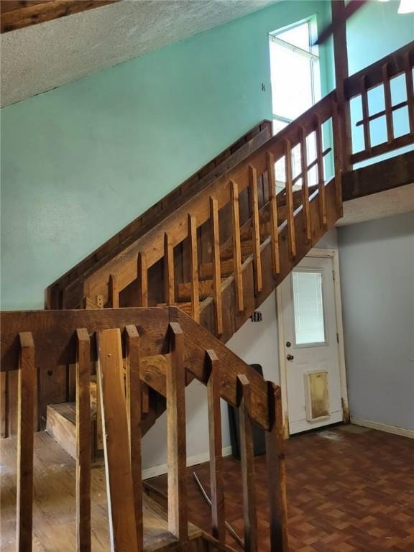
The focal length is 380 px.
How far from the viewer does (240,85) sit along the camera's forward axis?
12.6 ft

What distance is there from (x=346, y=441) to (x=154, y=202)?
3.06 m

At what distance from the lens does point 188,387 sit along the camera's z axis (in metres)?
3.41

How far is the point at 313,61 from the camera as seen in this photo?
482 centimetres

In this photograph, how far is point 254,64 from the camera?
396 cm

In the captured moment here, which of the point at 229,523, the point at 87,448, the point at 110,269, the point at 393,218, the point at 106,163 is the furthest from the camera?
the point at 393,218

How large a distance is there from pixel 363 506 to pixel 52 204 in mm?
3060

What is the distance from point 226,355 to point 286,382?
8.72 feet

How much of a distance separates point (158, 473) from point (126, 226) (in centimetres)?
209

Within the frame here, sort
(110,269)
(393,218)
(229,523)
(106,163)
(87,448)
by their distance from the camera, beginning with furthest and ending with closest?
(393,218)
(106,163)
(229,523)
(110,269)
(87,448)

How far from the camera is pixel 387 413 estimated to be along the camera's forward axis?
13.4 feet

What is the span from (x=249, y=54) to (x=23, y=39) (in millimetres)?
2672

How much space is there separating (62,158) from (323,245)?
304cm

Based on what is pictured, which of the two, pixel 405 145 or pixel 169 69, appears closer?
pixel 405 145

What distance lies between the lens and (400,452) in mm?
3531

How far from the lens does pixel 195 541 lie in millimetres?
1366

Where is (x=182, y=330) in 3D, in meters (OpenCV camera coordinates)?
(-0.10, 0.22, 1.51)

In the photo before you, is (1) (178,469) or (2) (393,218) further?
(2) (393,218)

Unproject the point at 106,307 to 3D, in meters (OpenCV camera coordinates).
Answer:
(-0.60, 0.19, 2.25)

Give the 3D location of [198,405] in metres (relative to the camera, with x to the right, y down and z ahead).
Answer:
(-0.08, 1.17, 3.44)

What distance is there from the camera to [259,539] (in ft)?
7.68

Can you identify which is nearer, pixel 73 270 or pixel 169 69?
pixel 73 270

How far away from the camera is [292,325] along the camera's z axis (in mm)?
4195
